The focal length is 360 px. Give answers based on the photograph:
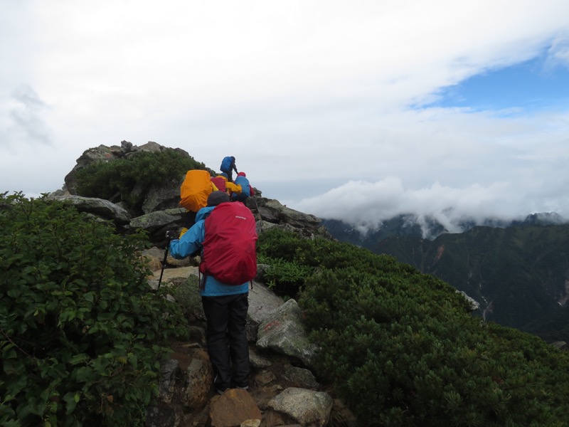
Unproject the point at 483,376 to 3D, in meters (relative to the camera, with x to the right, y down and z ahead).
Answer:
(2.85, 2.34, 5.17)

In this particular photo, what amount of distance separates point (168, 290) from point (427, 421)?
4.34 metres

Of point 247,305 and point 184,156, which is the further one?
point 184,156

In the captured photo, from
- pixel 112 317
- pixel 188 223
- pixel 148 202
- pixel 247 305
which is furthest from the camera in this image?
pixel 148 202

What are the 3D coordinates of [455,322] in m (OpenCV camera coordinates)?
(3.20, 2.04, 6.73)

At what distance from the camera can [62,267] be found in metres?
4.53

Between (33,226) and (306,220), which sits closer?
(33,226)

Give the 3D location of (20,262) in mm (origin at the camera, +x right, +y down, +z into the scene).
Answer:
(-3126, 576, 4262)

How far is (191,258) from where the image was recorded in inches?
480

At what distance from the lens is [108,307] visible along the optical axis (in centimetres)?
471

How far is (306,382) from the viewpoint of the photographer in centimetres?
640

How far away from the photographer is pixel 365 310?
23.0 ft

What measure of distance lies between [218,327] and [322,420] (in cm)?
220

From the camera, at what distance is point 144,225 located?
541 inches

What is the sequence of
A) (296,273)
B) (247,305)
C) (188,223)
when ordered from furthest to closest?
(296,273), (188,223), (247,305)

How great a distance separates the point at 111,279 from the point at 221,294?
1.96 meters

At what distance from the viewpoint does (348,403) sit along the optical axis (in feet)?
18.7

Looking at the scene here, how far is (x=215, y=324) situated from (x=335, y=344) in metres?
2.17

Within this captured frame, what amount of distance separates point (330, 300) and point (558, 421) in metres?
4.09

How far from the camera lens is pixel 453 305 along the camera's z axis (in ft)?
31.4

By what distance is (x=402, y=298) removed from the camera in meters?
7.61

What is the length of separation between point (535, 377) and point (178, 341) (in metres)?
6.38

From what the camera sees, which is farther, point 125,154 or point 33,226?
point 125,154
